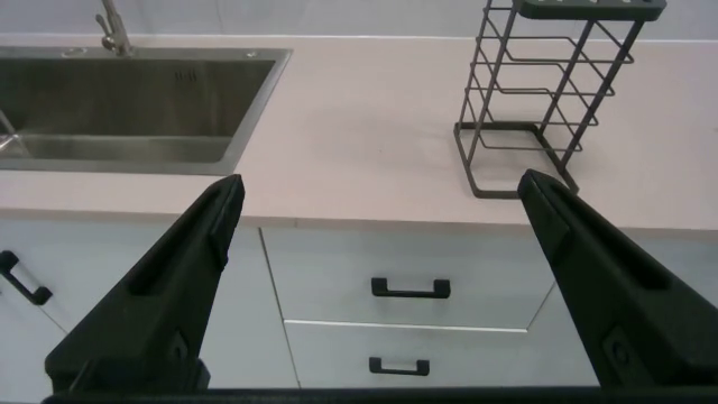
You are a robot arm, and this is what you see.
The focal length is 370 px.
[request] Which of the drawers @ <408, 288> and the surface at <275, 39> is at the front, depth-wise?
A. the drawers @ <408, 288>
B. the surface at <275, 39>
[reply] A. the drawers @ <408, 288>
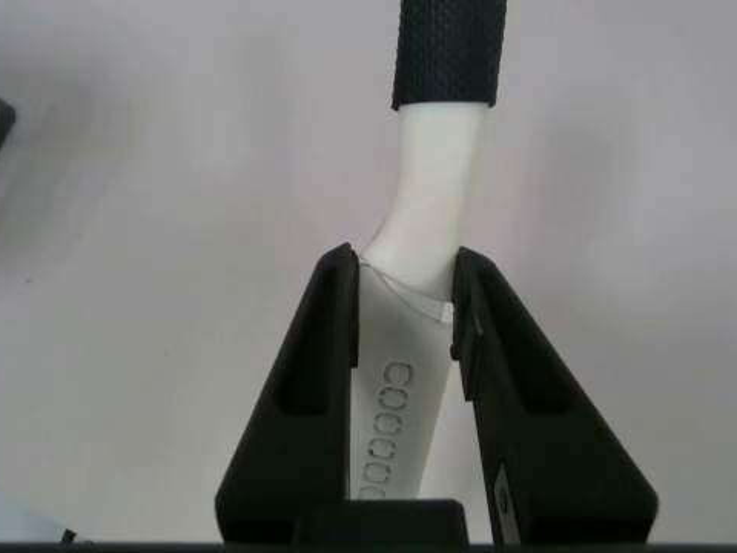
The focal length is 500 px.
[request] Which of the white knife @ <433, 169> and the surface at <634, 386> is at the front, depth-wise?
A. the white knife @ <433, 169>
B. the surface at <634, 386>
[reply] A. the white knife @ <433, 169>
